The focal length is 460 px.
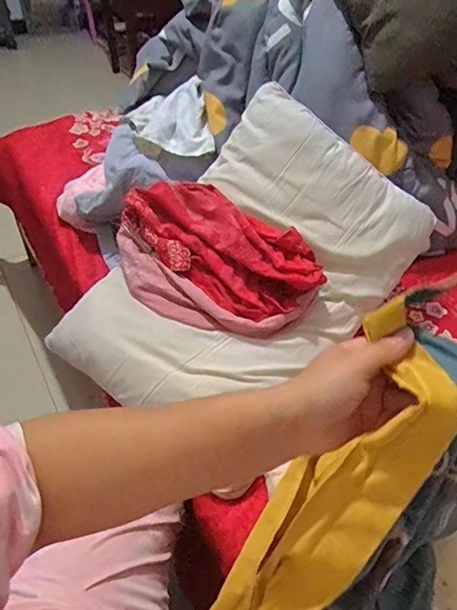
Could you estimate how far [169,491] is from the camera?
0.369m

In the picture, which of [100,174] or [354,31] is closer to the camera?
[354,31]

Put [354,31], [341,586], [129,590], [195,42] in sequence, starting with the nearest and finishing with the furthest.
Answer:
1. [341,586]
2. [129,590]
3. [354,31]
4. [195,42]

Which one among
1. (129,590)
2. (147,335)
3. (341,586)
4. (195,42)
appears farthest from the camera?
(195,42)

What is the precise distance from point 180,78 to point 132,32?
1743 mm

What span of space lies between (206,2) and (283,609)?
1.014 meters

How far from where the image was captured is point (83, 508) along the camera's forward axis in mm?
367

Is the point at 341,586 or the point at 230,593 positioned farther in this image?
the point at 230,593

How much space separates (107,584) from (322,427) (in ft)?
1.189

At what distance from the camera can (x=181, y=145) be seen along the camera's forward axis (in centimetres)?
93.3

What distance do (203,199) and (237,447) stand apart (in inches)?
20.63

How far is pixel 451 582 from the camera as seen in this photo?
0.461 m

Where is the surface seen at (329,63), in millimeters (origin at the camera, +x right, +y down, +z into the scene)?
(188, -447, 852)

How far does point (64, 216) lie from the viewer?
102.1 cm

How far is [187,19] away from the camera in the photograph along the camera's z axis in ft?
3.136

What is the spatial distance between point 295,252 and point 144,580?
50.5 centimetres

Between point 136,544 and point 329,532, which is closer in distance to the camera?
point 329,532

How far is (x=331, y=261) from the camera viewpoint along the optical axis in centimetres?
78.2

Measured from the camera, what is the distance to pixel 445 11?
791 millimetres

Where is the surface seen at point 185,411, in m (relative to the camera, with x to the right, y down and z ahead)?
(-0.034, 0.083, 0.359)

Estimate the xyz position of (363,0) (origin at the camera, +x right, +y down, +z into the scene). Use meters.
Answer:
(0.236, -0.532, 0.805)

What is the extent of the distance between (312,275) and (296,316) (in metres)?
0.073

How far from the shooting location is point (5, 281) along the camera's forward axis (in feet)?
5.849
